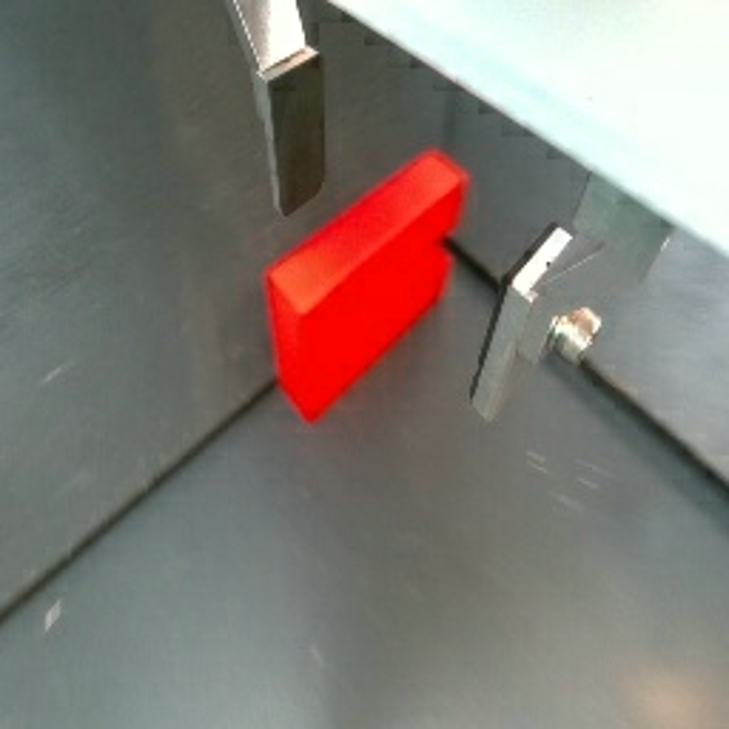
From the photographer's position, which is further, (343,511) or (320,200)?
(320,200)

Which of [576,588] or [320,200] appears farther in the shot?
[320,200]

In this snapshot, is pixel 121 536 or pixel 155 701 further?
pixel 121 536

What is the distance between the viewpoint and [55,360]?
174 mm

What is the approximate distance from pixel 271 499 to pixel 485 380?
11.5cm

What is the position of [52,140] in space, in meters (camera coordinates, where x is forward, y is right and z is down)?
(0.169, -0.116, -0.065)

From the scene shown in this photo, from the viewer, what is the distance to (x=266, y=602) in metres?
0.183

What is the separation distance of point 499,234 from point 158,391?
0.633 ft

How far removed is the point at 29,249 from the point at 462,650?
205 mm

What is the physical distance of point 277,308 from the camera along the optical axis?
18.7 centimetres

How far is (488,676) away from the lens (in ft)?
0.567

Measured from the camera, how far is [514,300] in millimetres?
104

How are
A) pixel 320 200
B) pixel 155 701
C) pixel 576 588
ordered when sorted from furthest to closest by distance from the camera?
pixel 320 200 → pixel 576 588 → pixel 155 701

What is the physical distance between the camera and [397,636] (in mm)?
178

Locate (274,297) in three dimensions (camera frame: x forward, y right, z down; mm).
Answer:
(184, -33, -22)

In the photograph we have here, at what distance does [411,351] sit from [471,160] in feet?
0.324

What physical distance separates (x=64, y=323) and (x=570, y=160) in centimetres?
25.2

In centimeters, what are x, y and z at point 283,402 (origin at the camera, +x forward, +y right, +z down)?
(22.6, -3.7, 1.3)

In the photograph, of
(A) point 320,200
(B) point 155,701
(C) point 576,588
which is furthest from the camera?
(A) point 320,200

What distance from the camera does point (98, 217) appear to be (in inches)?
7.05

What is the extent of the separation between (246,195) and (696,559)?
240mm

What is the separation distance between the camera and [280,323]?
0.191m

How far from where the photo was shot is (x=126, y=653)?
0.564 ft
